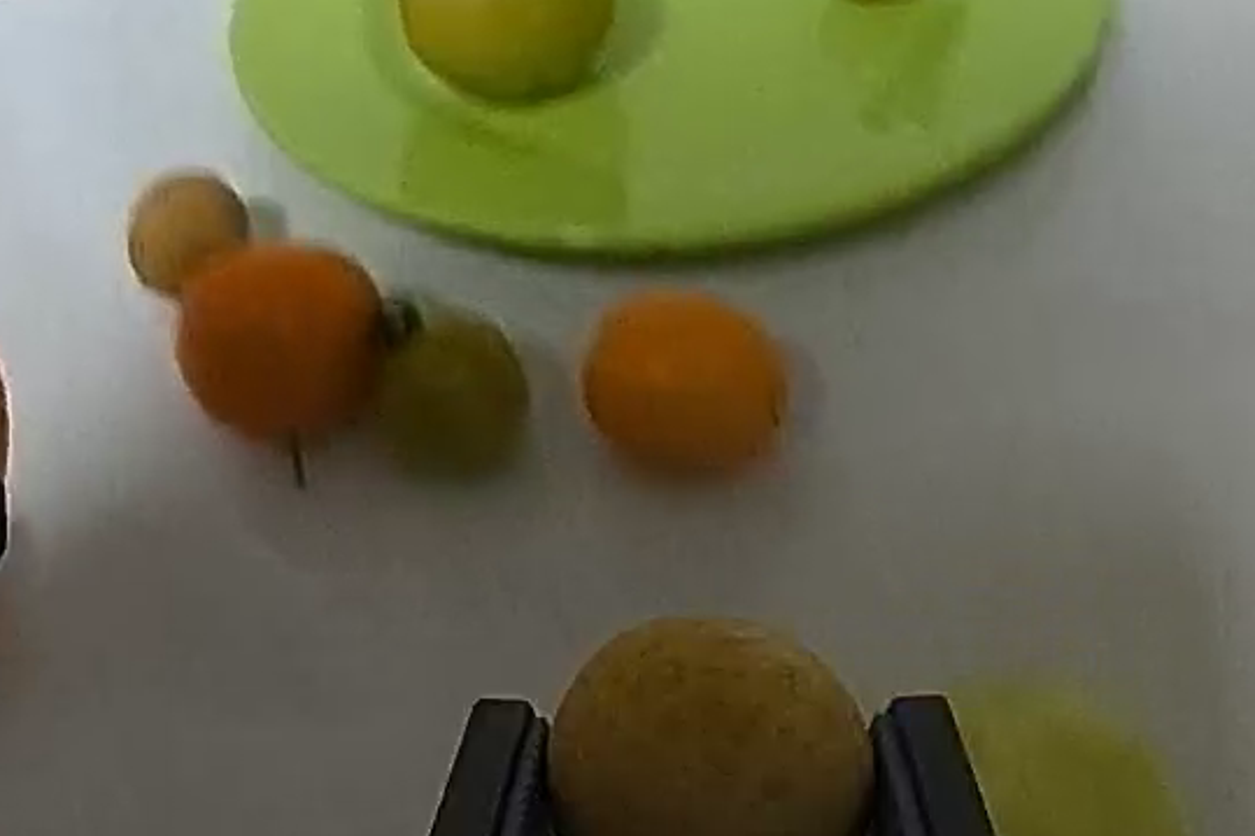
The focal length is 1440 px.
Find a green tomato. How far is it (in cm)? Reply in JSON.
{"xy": [455, 392], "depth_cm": 25.7}
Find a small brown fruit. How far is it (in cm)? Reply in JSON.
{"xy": [185, 224], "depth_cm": 29.6}
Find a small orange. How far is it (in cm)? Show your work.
Location: (678, 378)
Endpoints: (580, 386), (792, 386)
Size in the image = 792 − 580 = 212 px
Actual size ≈ 3.8 cm
Distance from the camera = focal length × actual size / size in the image = 1440 × 3.8 / 212 = 25.8 cm
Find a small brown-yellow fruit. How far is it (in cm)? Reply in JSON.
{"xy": [708, 788], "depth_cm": 10.8}
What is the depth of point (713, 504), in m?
0.264
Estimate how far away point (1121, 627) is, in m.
0.240
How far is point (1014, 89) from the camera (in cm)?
31.4
